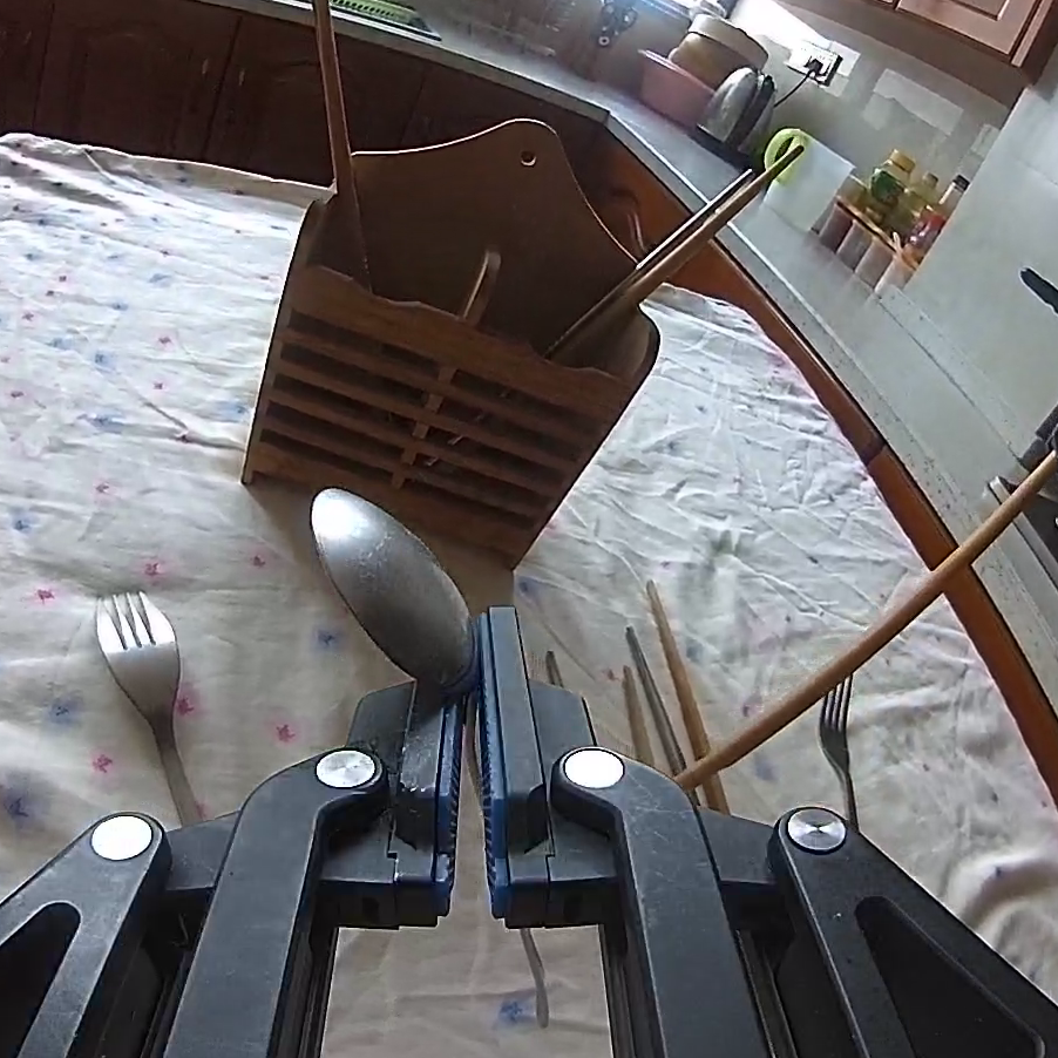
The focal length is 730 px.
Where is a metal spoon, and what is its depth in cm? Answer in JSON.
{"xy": [375, 562], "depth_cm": 9.5}
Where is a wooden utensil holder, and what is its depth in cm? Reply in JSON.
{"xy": [447, 424], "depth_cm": 30.2}
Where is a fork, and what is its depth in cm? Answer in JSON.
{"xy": [134, 636], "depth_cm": 23.6}
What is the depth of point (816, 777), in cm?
31.6
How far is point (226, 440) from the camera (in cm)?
34.1
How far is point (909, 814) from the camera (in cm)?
31.3
